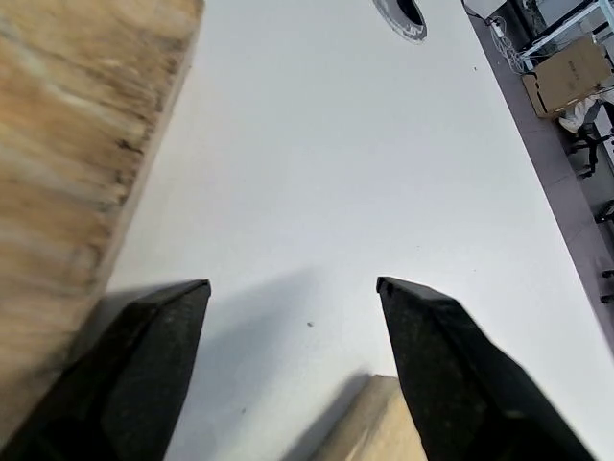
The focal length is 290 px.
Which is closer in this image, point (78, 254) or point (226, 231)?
point (78, 254)

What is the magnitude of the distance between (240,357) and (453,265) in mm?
148

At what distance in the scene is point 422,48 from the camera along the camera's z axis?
0.240m

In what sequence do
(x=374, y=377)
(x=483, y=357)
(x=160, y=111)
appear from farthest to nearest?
(x=374, y=377), (x=160, y=111), (x=483, y=357)

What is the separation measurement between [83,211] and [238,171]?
0.200 ft

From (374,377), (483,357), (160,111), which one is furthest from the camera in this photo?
(374,377)

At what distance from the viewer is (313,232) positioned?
0.135 m

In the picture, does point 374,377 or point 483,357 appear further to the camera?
point 374,377

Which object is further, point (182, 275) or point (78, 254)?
point (182, 275)

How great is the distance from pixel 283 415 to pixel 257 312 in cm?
3.9

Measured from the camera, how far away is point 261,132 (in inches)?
5.24

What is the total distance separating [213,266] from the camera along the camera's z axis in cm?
10.8

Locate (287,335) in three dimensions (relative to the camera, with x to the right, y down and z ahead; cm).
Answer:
(-0.7, 3.4, 11.7)

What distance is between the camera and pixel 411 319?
0.079m

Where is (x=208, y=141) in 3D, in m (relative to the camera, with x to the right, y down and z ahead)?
(-0.039, -0.044, 0.118)

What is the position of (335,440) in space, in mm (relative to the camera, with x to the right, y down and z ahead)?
(12, 71, 111)

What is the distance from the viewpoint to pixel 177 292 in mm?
78

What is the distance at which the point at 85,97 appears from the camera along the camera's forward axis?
79 mm

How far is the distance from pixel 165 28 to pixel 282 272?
9.2 centimetres

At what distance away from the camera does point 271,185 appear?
0.423ft

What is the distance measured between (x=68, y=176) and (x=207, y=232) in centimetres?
4.5

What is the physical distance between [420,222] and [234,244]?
122mm

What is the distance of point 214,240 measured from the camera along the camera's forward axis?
11.0 centimetres
